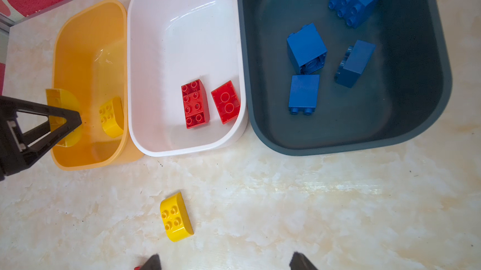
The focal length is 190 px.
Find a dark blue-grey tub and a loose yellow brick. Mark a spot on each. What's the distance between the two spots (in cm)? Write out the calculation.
Dark blue-grey tub: pixel (418, 120), depth ≈ 15.7 cm
Loose yellow brick: pixel (176, 216), depth ≈ 26.9 cm
Offset across the image ≈ 25.7 cm
Depth offset = 26.9 - 15.7 = 11.2 cm
Distance = √(offset across the image² + depth offset²) = √(25.7² + 11.2²) = 28.0 cm
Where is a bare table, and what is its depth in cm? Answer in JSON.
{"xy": [361, 215], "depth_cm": 21.3}
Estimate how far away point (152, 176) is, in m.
0.312
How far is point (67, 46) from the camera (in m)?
0.333
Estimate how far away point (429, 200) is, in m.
0.194
